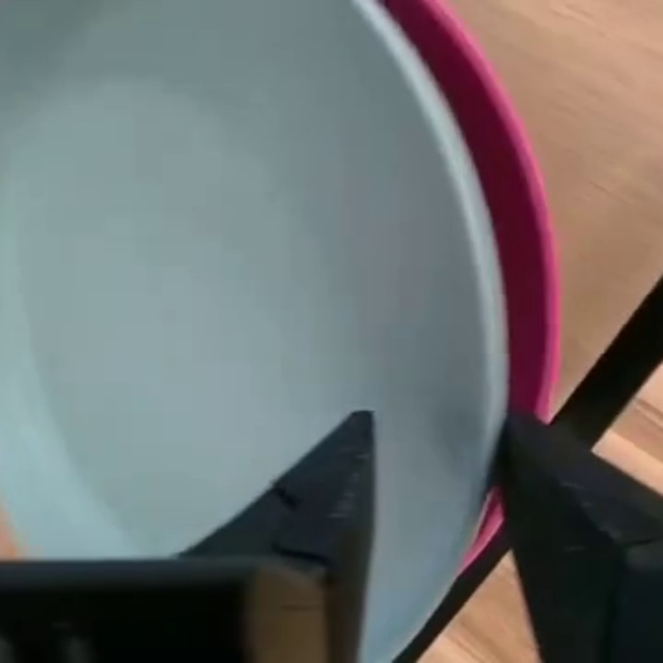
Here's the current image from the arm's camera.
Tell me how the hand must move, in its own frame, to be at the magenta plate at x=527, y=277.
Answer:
Right by 2.1 cm, then up by 2.2 cm, then forward by 2.8 cm.
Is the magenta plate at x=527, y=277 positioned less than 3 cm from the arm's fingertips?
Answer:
No.
